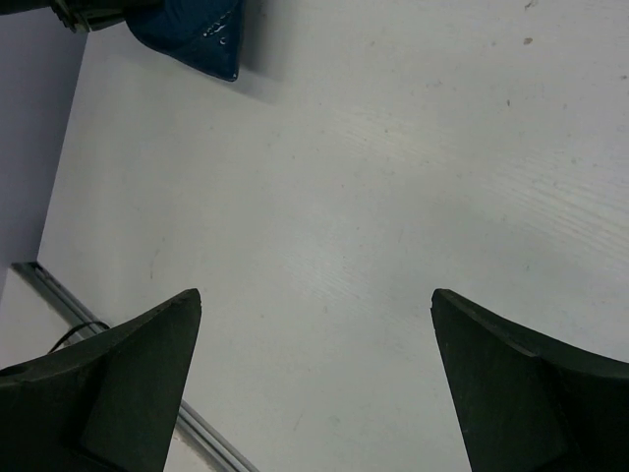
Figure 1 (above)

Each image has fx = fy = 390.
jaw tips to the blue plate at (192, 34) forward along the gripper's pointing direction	31.8 cm
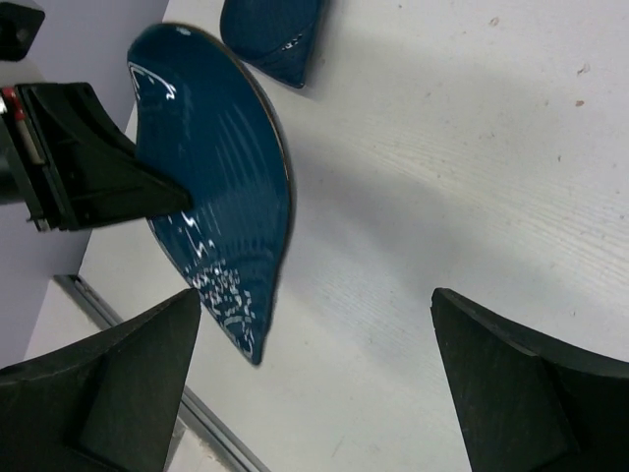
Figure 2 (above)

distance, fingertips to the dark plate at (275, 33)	38.2 cm
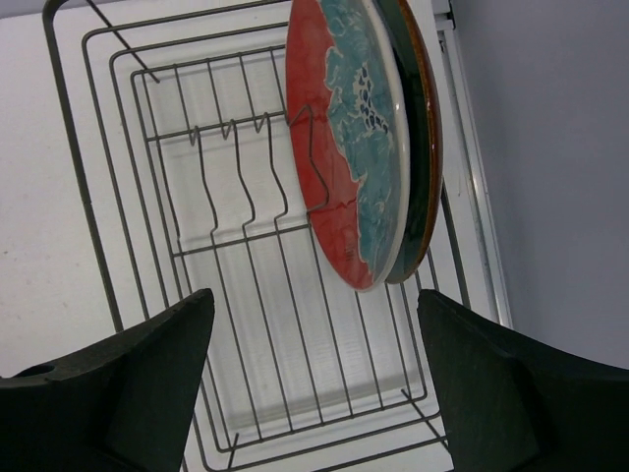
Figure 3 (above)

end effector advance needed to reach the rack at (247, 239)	17.2 cm
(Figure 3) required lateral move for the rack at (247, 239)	left
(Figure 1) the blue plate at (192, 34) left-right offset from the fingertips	12.0 cm left
